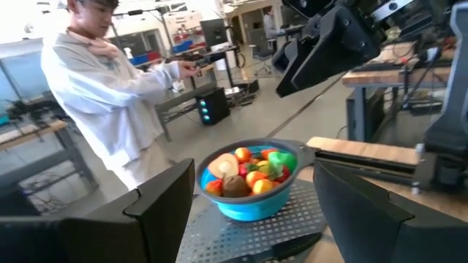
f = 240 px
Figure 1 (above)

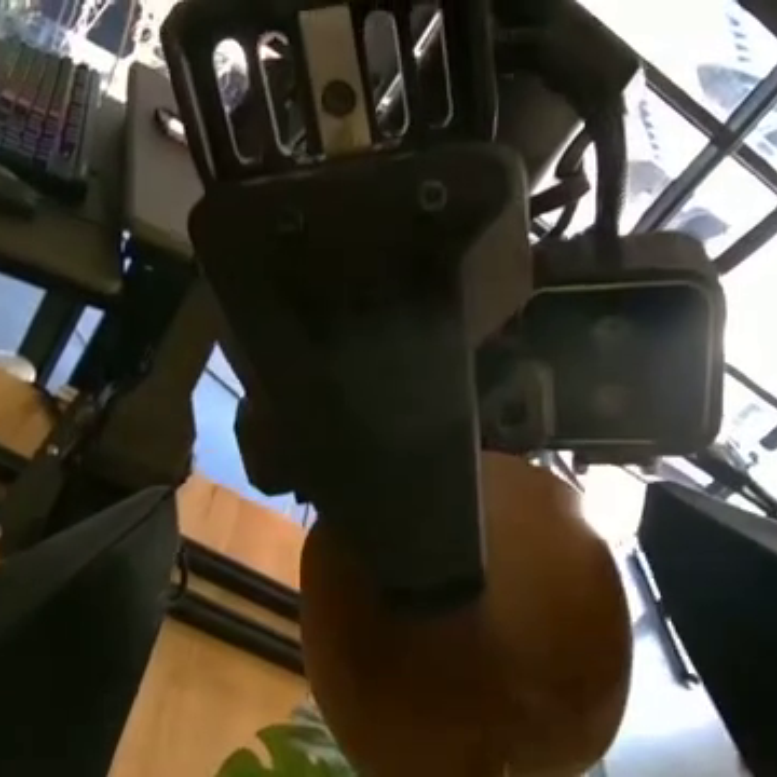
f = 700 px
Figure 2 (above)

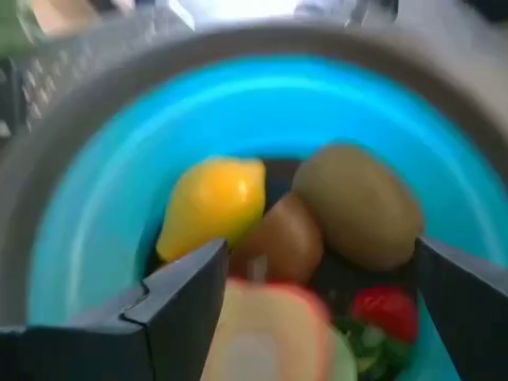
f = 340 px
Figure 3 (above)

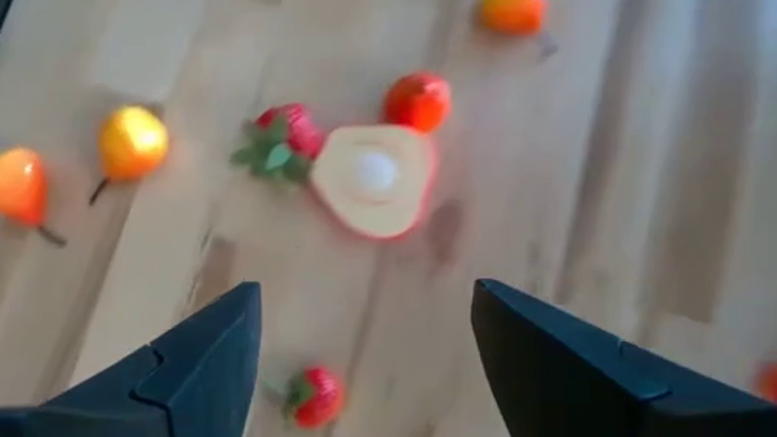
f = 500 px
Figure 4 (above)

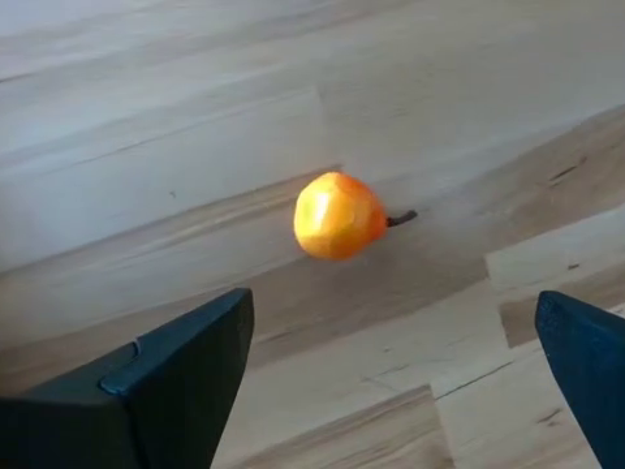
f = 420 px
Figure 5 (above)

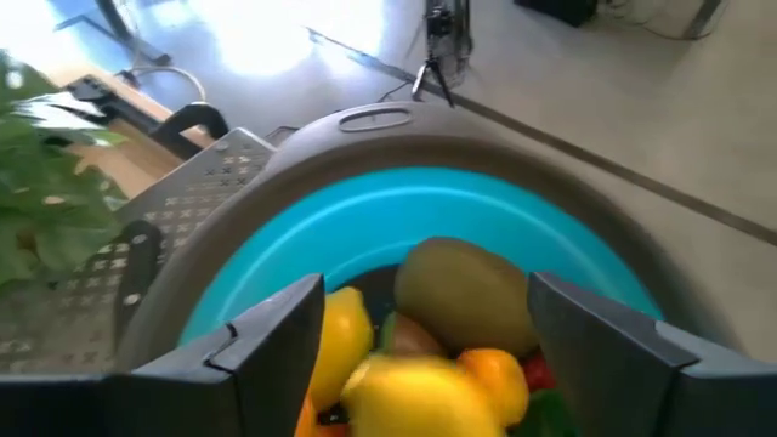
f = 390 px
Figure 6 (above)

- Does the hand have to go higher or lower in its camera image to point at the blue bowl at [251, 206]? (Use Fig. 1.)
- down
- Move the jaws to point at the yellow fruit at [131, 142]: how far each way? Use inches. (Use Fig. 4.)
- left: 3.9 inches, up: 0.3 inches
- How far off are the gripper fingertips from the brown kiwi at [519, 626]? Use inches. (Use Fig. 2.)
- 1.1 inches
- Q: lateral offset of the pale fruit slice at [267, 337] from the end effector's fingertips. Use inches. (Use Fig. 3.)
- left: 0.8 inches
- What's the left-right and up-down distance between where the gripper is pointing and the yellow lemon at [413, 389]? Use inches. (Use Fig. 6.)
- left: 0.2 inches, down: 1.3 inches
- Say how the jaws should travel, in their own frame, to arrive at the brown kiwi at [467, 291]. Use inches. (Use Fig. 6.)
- right: 0.8 inches, down: 1.2 inches, forward: 1.9 inches
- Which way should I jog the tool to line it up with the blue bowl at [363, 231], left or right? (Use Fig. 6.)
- left
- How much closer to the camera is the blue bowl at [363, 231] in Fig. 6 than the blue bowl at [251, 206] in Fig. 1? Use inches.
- 6.9 inches
